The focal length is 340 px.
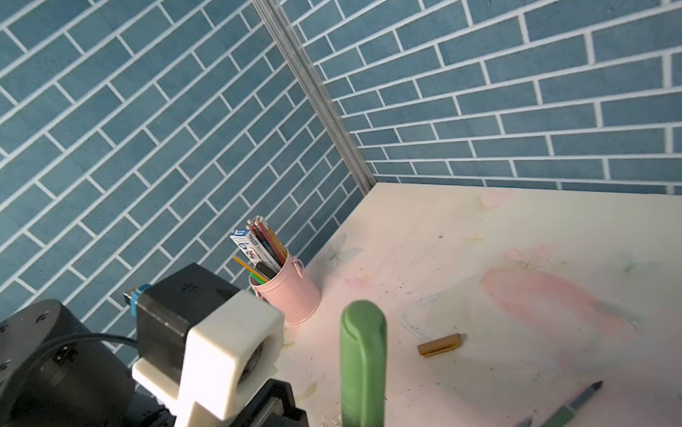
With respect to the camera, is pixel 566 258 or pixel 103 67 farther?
pixel 103 67

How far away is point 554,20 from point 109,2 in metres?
0.645

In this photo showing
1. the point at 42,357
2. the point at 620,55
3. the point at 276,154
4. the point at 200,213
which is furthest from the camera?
the point at 276,154

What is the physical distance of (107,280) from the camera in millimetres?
574

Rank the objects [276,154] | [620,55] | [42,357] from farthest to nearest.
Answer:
1. [276,154]
2. [620,55]
3. [42,357]

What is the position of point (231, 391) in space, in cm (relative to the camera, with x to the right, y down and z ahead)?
(-3.7, 5.7, 10.8)

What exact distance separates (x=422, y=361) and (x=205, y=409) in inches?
15.82

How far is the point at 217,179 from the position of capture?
69.1cm

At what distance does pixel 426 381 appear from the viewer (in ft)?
1.463

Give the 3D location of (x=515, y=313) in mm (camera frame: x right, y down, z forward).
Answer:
(221, 123, 460)

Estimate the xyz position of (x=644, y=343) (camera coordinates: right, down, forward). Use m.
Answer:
(0.304, 0.125, 0.373)

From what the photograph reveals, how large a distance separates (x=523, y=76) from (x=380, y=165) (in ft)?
1.245

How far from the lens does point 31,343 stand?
0.428ft

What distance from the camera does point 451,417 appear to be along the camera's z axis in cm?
40.0

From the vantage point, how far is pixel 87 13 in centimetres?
53.9

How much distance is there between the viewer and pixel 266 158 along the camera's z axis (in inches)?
29.66

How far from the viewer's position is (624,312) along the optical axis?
0.405 metres

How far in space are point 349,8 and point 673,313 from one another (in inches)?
22.86

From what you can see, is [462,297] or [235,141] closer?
[462,297]

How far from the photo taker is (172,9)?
618 millimetres

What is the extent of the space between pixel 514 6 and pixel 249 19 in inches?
18.80

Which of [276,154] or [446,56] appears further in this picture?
[276,154]

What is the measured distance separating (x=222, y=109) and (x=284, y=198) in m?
0.220
